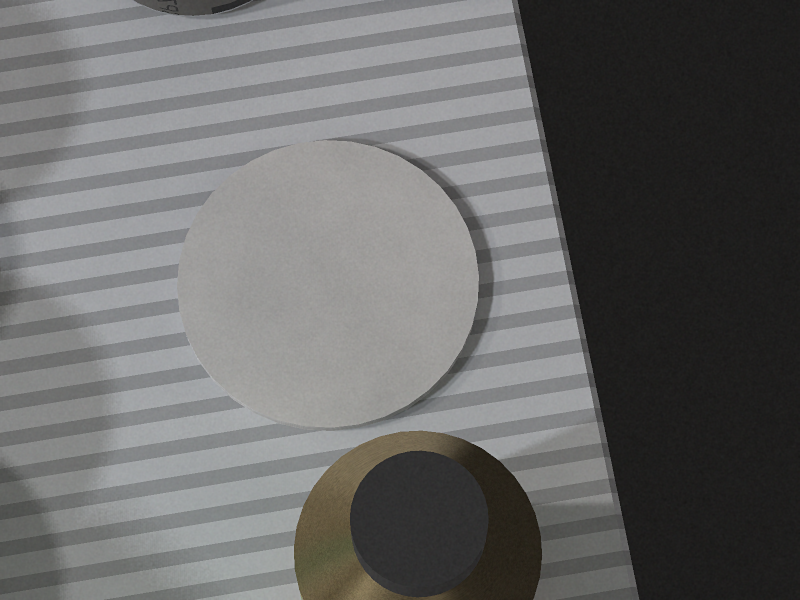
Input: I want to know how far the coaster seen at <328, 285> is from the camera. (in cm) A rough figure will do.
Output: ~60cm.
Input: What depth would a depth sensor at the camera report for the bottle seen at <417, 525>, in cm? A rough figure will do.
Output: ~45cm.
Input: Depth-wise, which is further back, the surface at <426, 464> or the surface at <492, 265>?
Output: The surface at <492, 265>.
Input: How far off is the coaster seen at <328, 285> from the bottle seen at <417, 525>, in cm? A rough figure will do.
Output: ~16cm.
